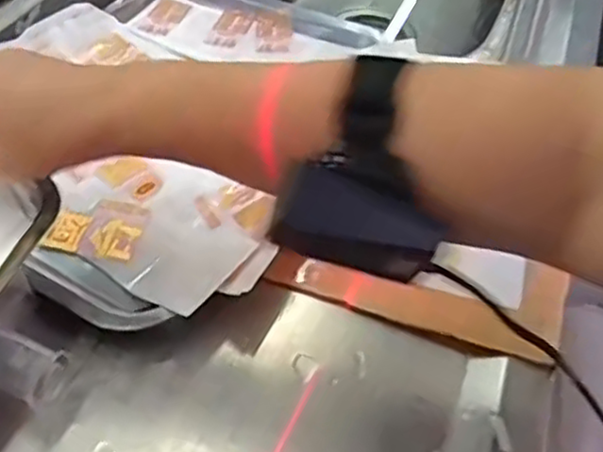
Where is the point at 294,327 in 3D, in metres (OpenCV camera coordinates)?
(-0.005, 0.056, 0.416)

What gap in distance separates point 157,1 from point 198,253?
0.319 meters

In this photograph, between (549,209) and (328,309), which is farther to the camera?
(328,309)

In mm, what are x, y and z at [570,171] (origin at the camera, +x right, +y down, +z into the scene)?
(106, -23, 290)

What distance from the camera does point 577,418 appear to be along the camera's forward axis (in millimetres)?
987

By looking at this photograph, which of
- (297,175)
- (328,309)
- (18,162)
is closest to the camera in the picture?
(297,175)

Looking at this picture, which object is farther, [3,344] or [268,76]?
[3,344]

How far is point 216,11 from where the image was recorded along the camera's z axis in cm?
64.2

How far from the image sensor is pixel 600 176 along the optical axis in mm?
286

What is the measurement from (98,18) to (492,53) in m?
0.348

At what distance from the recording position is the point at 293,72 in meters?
0.311

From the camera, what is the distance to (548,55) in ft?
2.097

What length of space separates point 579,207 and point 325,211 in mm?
99

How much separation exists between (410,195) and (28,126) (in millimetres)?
183

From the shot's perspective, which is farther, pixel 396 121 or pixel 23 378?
pixel 23 378

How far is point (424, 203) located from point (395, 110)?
1.60 inches

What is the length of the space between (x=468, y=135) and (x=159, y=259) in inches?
8.77

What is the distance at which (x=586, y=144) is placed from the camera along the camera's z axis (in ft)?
0.946

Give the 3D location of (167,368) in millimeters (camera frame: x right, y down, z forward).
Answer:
(-74, 76, 398)

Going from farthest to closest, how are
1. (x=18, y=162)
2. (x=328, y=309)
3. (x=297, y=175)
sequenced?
1. (x=328, y=309)
2. (x=18, y=162)
3. (x=297, y=175)

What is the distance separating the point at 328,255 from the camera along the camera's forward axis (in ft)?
0.964

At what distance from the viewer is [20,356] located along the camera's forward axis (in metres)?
0.366

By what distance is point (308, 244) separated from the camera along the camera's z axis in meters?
0.293
